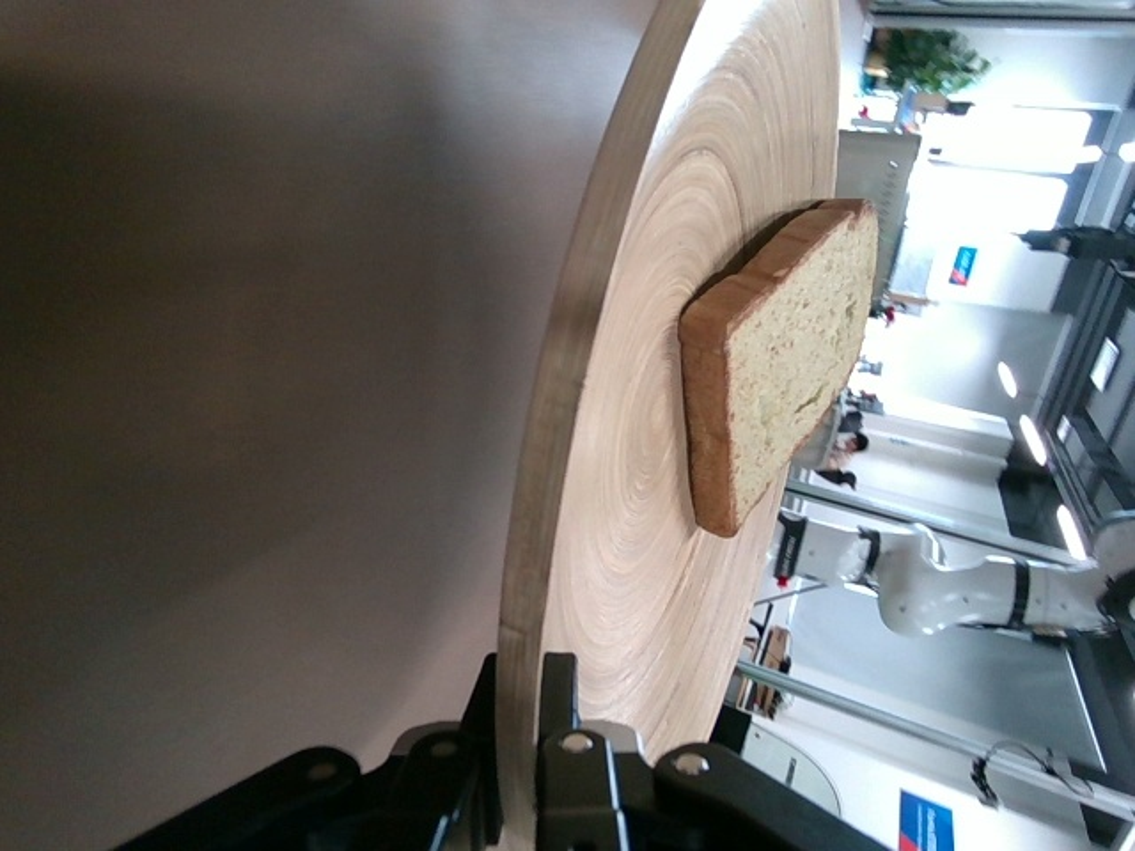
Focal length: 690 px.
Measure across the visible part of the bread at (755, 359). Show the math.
Real span: about 12.5 cm
Endpoints: (688, 470), (853, 200)
Span in the image = sqrt((853 - 688)^2 + (470 - 200)^2) = 316 px
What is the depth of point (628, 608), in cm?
22.2
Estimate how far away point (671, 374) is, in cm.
21.4
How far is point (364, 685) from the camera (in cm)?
31.2
